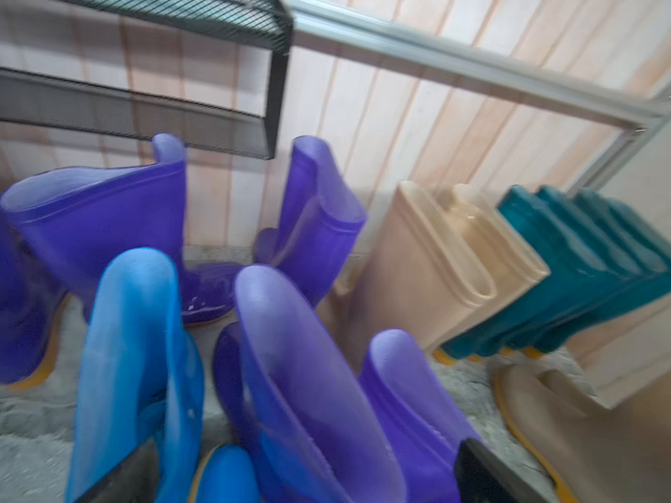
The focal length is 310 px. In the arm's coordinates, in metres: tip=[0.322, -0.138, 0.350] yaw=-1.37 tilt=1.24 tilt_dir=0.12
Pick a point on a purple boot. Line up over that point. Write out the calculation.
Purple boot: pixel (84, 213)
Spot straight below the gripper: (272, 501)
Offset right in the image ≈ -0.171 m
Offset up in the image ≈ 0.186 m
Image right, in the arm's axes = (cos(yaw), sin(yaw)) = (cos(-1.37), sin(-1.37)) = (0.199, -0.980)
Image up, in the arm's axes = (-sin(yaw), cos(yaw)) = (0.980, 0.199)
Move = offset right · image right + offset up · image up = -0.171 · (0.199, -0.980) + 0.186 · (0.980, 0.199) = (0.148, 0.205) m
Target = tip + move = (0.322, -0.138) + (0.148, 0.205) = (0.470, 0.067) m
Length of the move = √(0.148² + 0.205²) = 0.253 m
Lined up before the move (within 0.02 m)? 0.253 ≥ 0.02, so no
